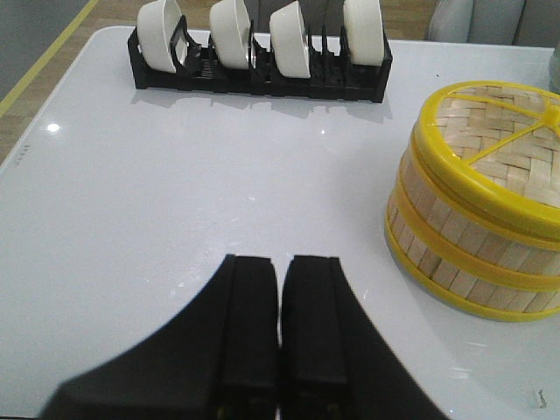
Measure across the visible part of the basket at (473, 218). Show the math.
True size: about 24.2 cm
Edges: (472, 81), (472, 312)
Size in pixels = 312 - 81 = 231 px
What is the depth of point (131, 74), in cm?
72.1
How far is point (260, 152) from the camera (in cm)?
59.9
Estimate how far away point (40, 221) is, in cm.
49.0
